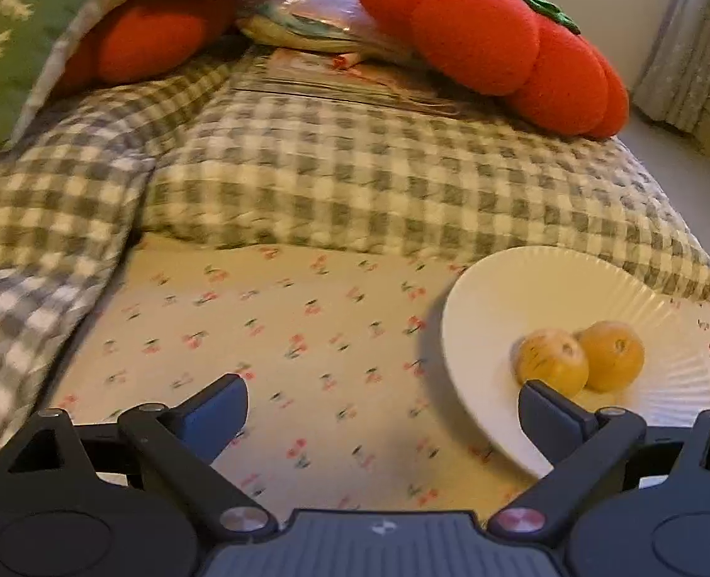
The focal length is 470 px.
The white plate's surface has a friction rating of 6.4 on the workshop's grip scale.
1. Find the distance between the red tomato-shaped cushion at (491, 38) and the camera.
It's roughly 388 mm from the lens.
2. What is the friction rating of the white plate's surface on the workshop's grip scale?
6.4 on the grip scale
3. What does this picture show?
A robot gripper faces a cherry-patterned surface with a white plate holding two round yellow-orange items, with checked fabric and plush red objects behind.
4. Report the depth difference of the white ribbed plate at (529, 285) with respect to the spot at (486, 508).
The white ribbed plate at (529, 285) is 92 mm farther back.
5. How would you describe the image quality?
Slightly soft and grainy
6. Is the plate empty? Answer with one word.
No
